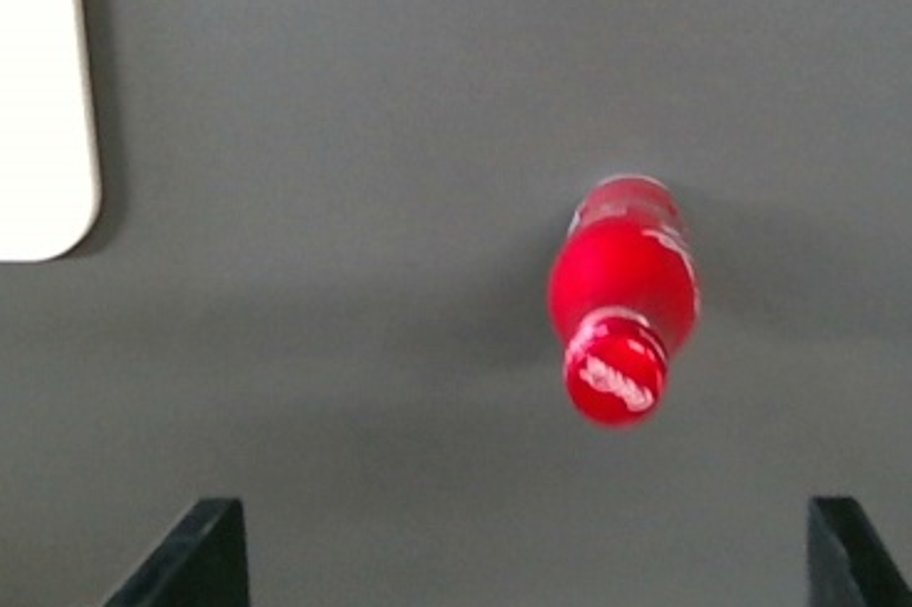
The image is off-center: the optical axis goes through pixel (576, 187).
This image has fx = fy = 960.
x, y, z in inches of the glossy red bottle relative to the camera (x right, y down, z forward)? Answer: (0.5, 1.1, 11.2)
